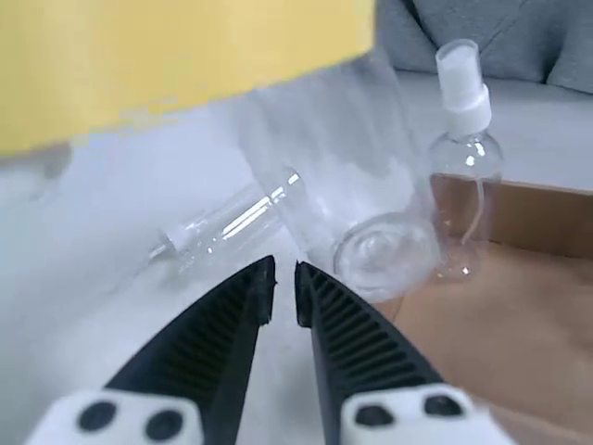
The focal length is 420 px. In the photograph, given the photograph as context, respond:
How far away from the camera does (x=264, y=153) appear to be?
17.37 inches

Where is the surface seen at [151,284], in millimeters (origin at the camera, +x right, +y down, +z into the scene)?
(-120, 48, 327)

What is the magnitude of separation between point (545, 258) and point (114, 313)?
11.64 inches

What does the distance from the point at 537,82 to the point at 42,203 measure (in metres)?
0.50

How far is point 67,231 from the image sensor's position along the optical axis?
0.40 m

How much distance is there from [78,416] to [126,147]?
0.51 meters

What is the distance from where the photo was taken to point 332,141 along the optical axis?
0.42 meters

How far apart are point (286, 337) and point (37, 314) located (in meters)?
0.20

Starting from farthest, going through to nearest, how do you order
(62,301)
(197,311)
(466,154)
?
(62,301) > (466,154) > (197,311)

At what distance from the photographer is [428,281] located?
274mm

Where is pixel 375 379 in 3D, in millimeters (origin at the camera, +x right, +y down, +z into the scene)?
(15, 33, 87)

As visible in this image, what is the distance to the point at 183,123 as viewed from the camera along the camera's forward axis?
552mm

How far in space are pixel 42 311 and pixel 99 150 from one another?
26.9cm

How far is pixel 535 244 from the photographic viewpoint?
25.5cm

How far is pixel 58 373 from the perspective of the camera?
0.28 metres

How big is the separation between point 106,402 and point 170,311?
0.778ft

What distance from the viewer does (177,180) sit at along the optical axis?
0.44 m

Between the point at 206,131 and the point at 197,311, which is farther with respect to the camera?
the point at 206,131

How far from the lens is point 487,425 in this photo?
73 millimetres

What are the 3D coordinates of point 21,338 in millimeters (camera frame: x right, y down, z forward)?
(-206, 84, 303)

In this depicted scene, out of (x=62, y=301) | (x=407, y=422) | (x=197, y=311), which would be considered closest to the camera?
(x=407, y=422)

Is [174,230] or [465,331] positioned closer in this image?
[465,331]

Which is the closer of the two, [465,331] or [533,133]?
[465,331]
